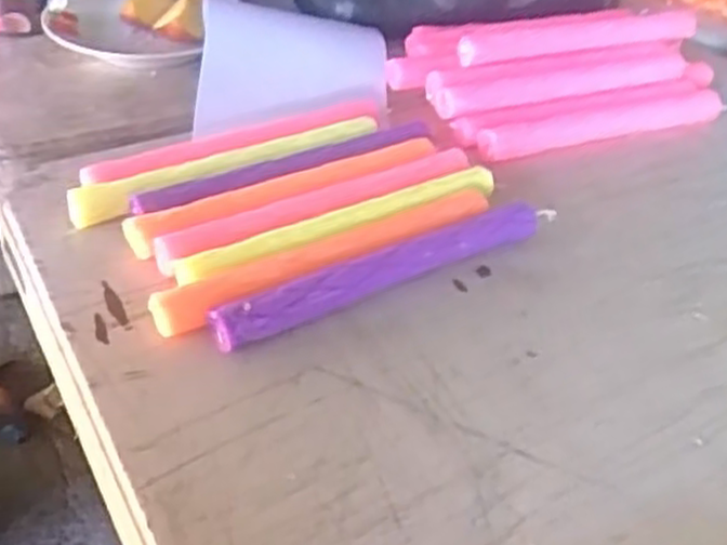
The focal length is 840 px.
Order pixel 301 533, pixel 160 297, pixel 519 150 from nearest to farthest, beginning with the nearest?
pixel 301 533, pixel 160 297, pixel 519 150

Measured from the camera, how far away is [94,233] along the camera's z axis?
0.46 meters

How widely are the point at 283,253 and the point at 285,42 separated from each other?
219 millimetres

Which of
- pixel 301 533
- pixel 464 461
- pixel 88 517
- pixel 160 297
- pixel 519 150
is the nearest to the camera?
pixel 301 533

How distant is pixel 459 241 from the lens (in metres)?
0.45

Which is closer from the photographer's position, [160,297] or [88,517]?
[160,297]

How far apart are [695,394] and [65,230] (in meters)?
0.34

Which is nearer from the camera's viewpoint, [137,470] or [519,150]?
[137,470]

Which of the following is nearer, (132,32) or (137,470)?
(137,470)

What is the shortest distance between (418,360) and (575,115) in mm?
256

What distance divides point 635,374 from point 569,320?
0.04m

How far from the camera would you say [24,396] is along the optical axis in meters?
1.26

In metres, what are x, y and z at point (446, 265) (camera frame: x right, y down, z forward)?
(0.045, -0.004, 0.454)

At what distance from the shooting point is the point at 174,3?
2.144 ft

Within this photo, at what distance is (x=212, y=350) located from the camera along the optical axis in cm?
39.7

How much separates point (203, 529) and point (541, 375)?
6.90 inches

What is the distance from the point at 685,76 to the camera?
61.8 centimetres

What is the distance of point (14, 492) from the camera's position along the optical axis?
45.88 inches

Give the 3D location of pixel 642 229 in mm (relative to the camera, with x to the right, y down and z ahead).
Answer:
(167, -26, 500)

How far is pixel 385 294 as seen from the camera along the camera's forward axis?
437mm

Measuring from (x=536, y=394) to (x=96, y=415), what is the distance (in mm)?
202

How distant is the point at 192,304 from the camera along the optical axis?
1.320ft

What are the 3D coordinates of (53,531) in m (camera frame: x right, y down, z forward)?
(-0.422, 0.353, 1.139)
